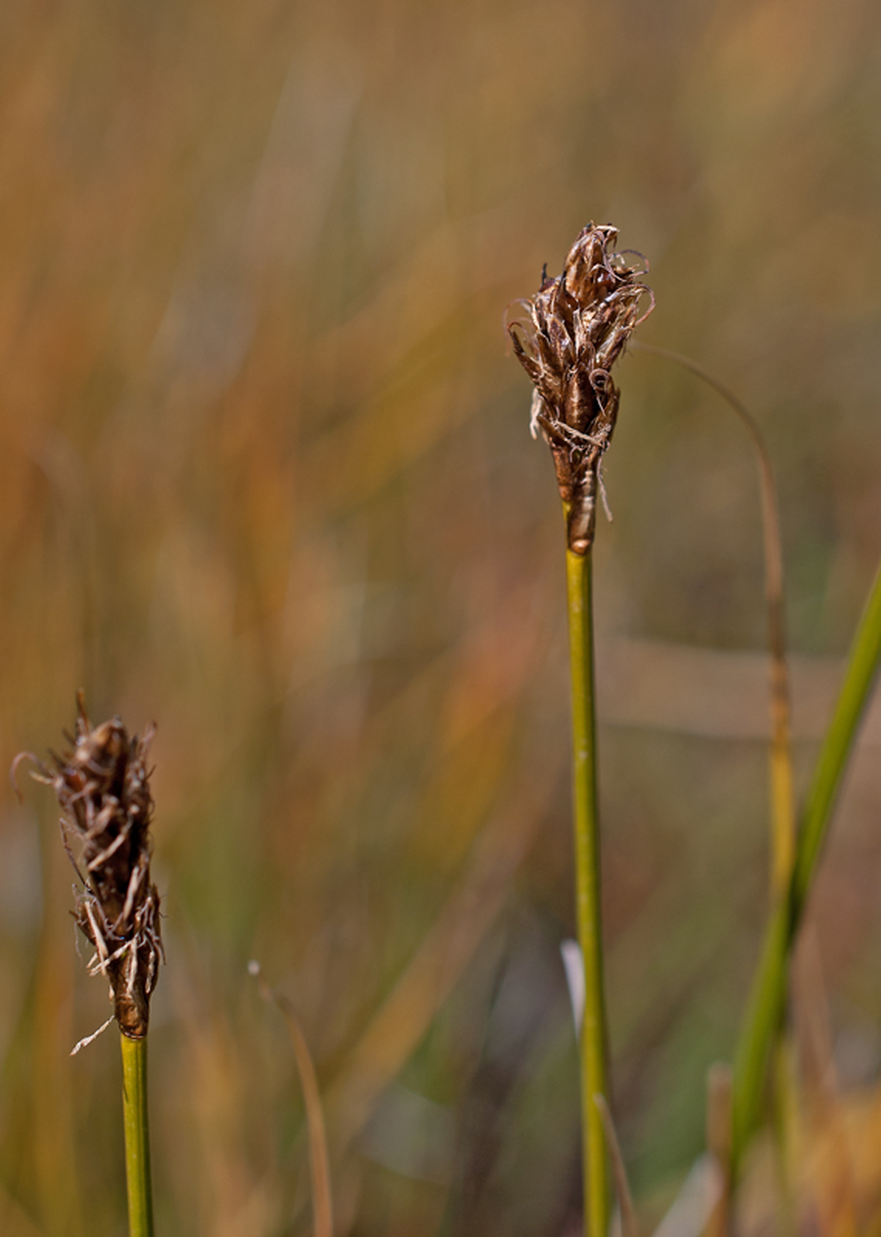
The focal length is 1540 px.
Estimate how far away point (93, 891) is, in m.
0.049
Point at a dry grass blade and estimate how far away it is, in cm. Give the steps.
Pixel: (775, 623)
Edge pixels: (710, 373), (784, 888)
Size in the image = √((784 - 710)² + (888 - 373)²) = 520 px
Real size ≈ 2.4 cm
Distance = focal length · real size / size in the image = 1540 · 2.4 / 520 = 7.1 cm
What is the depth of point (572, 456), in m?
0.050
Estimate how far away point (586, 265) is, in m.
0.049
